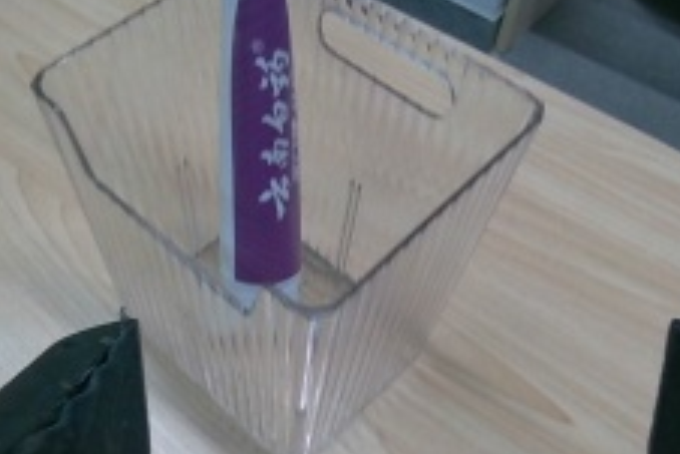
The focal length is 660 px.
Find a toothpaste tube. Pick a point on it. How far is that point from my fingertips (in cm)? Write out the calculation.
Where the fingertips would meet: at (396, 350), depth ≈ 11.2 cm
Toothpaste tube: at (260, 184), depth ≈ 21.0 cm
Ahead = object depth - fingertip depth = 21.0 - 11.2 = 9.8 cm
Right of the fingertips ≈ -3.6 cm
Down from the fingertips ≈ -4.7 cm
Distance = √(ahead² + right² + down²) = √(9.8² + (-3.6)² + (-4.7)²) = 11.4 cm
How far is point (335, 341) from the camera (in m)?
0.164
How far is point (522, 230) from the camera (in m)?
0.306
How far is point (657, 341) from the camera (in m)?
0.278
